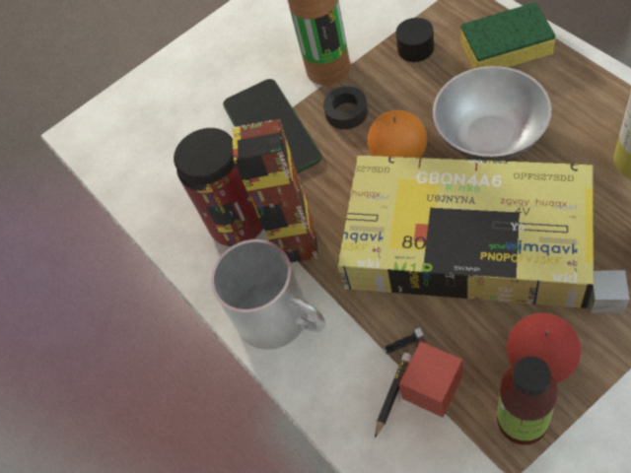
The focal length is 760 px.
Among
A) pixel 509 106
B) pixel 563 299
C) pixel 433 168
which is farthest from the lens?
pixel 509 106

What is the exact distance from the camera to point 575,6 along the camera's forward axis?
1872 millimetres

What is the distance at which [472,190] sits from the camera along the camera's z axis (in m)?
0.805

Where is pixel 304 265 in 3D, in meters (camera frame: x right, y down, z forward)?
(-0.013, 0.033, 0.856)

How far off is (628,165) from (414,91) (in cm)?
27.6

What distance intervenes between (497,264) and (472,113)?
241mm

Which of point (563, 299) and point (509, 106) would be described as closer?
point (563, 299)

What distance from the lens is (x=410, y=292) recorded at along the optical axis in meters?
0.809

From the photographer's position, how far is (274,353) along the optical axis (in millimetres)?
808

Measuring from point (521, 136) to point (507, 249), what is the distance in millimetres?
188

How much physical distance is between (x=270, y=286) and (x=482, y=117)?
329 mm

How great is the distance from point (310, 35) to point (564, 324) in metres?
0.455

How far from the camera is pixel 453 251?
2.531 feet

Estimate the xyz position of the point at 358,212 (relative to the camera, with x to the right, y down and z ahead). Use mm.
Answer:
(46, -26, 816)

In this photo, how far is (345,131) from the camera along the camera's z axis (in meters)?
0.944

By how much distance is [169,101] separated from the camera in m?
1.024

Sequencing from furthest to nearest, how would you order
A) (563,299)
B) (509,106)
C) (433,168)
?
(509,106) > (433,168) > (563,299)

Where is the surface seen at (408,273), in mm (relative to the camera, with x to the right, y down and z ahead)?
(95, 38, 773)

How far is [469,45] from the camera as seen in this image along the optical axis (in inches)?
37.15

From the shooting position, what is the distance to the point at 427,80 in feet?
3.164

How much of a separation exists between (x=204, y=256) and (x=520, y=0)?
4.478 ft

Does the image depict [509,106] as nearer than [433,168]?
No
